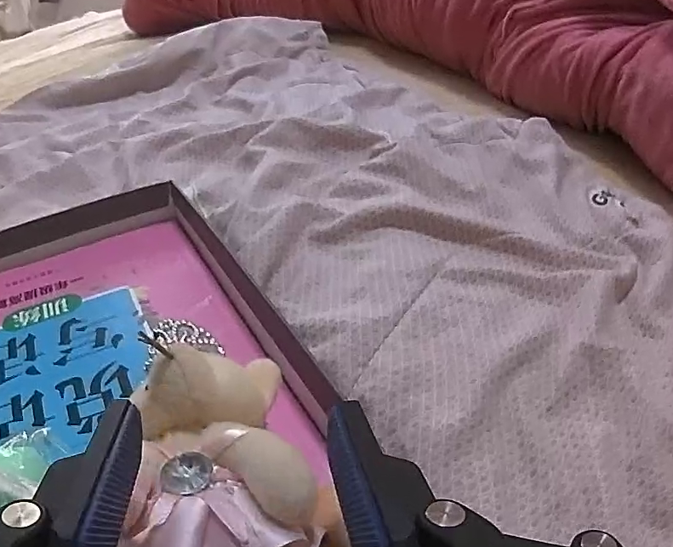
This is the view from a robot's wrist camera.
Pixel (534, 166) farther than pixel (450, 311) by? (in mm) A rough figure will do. Around 99mm
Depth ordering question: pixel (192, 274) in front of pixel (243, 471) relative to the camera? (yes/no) No
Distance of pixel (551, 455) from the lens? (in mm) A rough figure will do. Around 198mm
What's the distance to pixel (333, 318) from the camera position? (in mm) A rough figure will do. Around 263mm
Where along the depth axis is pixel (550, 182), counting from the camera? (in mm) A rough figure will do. Around 349mm
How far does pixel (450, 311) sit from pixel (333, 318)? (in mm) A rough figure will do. Around 60mm
